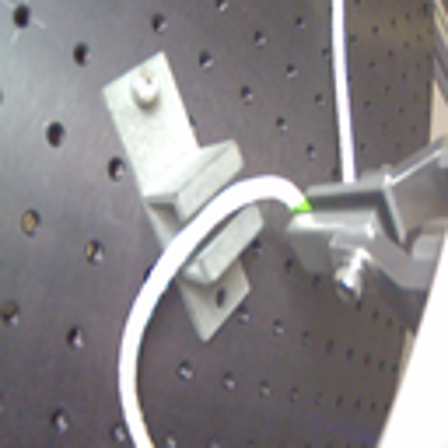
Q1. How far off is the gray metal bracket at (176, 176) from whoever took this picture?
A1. approximately 13.1 centimetres

